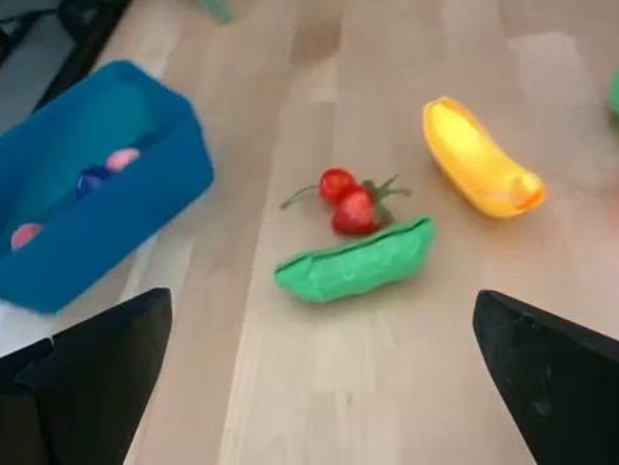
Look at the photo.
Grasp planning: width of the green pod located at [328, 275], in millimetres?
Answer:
28
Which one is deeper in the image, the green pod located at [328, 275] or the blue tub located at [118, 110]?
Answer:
blue tub
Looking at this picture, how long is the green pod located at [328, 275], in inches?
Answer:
3.3
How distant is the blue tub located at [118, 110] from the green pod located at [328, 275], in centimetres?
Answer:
25.1
